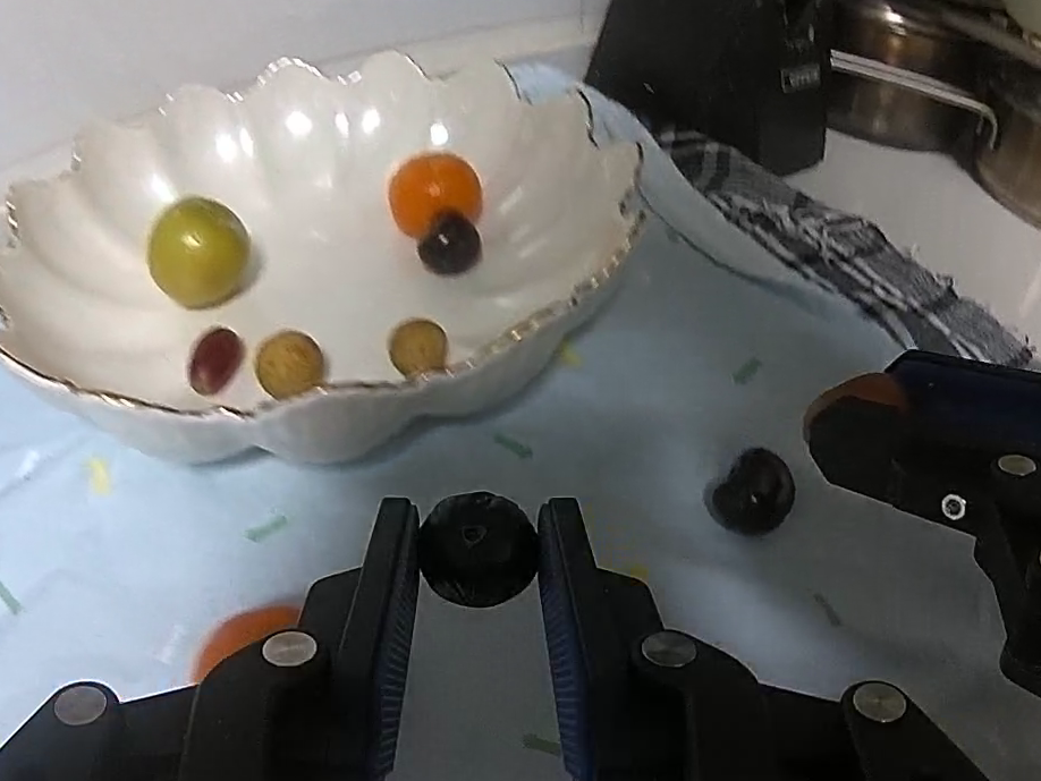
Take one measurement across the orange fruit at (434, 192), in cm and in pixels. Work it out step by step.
Real span ≈ 4.4 cm
Edge pixels: (390, 207), (477, 178)
Apparent span = √((477 − 390)² + (207 − 178)²) = 92 px
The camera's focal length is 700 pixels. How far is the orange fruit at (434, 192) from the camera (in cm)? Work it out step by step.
Depth = focal length × real span / apparent span = 700 × 4.4 / 92 = 33.5 cm
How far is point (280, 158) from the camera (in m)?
0.373
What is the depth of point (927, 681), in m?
0.164
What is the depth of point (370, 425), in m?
0.199
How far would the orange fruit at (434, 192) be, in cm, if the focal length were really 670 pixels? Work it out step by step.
Depth = focal length × real span / apparent span = 670 × 4.4 / 92 = 32.0 cm
